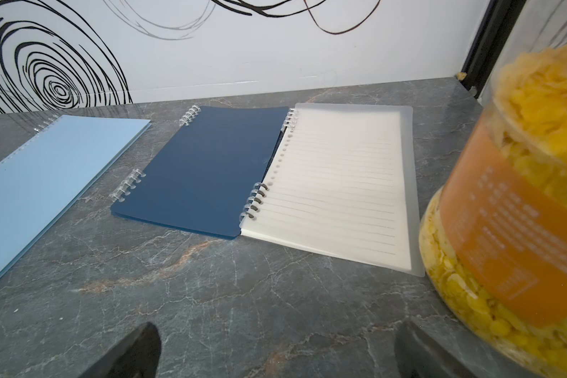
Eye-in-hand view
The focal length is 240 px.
> my fingertips and the navy notebook @ (190,191): how far apart? Round it.
8 inches
> Which direction and how far sideways to align the fingertips with the lined page @ (333,206)? Round it.
2 inches to the right
> Please tell me the depth of the lined page @ (333,206) as seen from the camera. Round it.
9 inches
